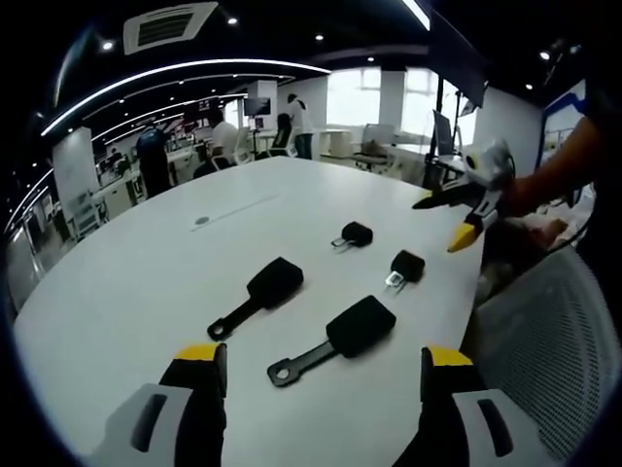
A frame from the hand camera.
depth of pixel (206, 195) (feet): 2.1
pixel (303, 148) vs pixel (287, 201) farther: pixel (303, 148)
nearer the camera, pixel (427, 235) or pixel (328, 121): pixel (427, 235)
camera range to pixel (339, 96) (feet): 13.3
